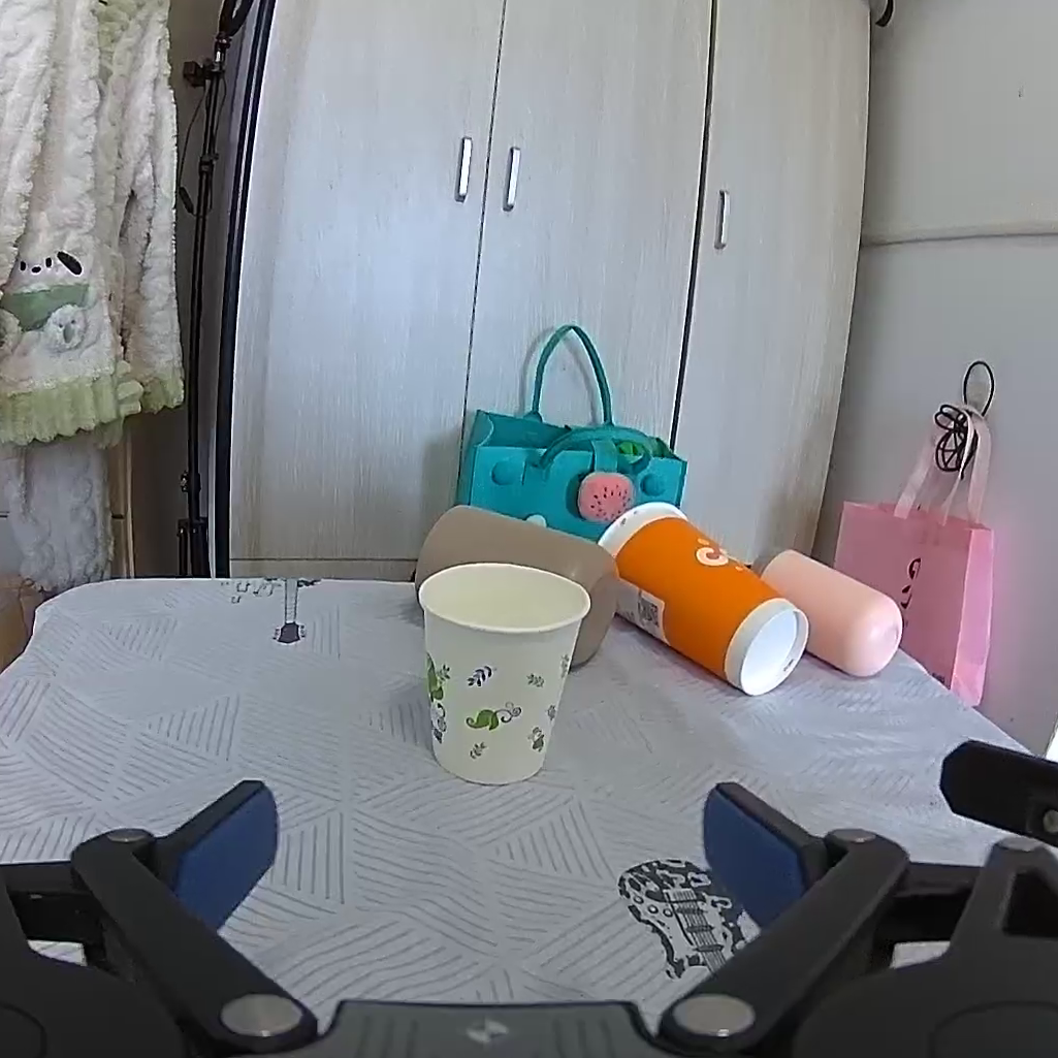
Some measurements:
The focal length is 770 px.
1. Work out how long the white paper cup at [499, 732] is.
96 mm.
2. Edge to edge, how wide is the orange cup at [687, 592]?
65 mm.
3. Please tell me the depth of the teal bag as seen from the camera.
945 mm.
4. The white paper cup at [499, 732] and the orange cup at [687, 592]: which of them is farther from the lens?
The orange cup.
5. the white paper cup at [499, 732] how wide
57 mm.
